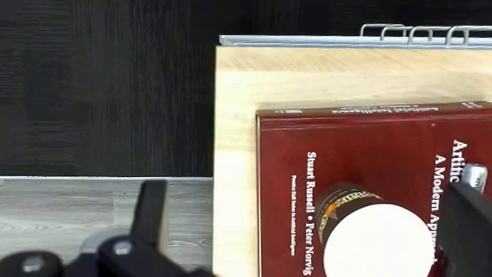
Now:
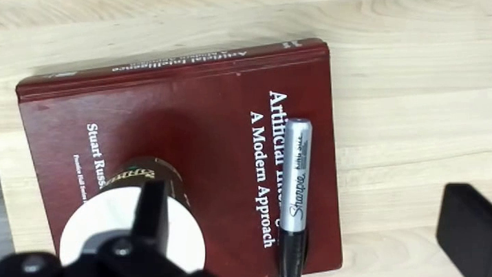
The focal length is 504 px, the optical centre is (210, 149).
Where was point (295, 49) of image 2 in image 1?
[478, 109]
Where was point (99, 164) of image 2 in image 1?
[310, 184]
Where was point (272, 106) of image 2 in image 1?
[454, 152]
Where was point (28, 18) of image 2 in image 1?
[263, 64]
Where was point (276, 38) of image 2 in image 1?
[454, 98]
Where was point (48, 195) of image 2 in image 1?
[265, 208]
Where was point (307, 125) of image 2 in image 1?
[484, 170]
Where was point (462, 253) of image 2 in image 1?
on the gripper
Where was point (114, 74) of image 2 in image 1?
[335, 115]
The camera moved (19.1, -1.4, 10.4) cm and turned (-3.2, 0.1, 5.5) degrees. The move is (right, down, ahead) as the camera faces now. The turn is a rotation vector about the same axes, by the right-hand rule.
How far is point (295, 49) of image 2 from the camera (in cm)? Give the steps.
In image 1: (478, 109)
Lens distortion: small
With the camera's turn undone = (478, 109) rotated by (3.2, -0.1, -5.5) degrees = (472, 55)
Shift in x = 472 − 295 = 177 px
Pixels from centre = 472 − 210 = 262 px
Depth = (focal length × move right − pixels from centre × move ahead) ÷ shift = (504 × 19.1 − 262 × 10.4) ÷ 177 = (9626.4 − 2724.8) ÷ 177 = 6901.6 ÷ 177 = 39.0 cm
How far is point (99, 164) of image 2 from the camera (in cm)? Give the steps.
In image 1: (310, 184)
Lens distortion: small
With the camera's turn undone = (310, 184) rotated by (3.2, -0.1, -5.5) degrees = (310, 146)
Shift in x = 310 − 99 = 211 px
Pixels from centre = 310 − 210 = 100 px
Depth = (focal length × move right − pixels from centre × move ahead) ÷ shift = (504 × 19.1 − 100 × 10.4) ÷ 211 = (9626.4 − 1040) ÷ 211 = 8586.4 ÷ 211 = 40.7 cm
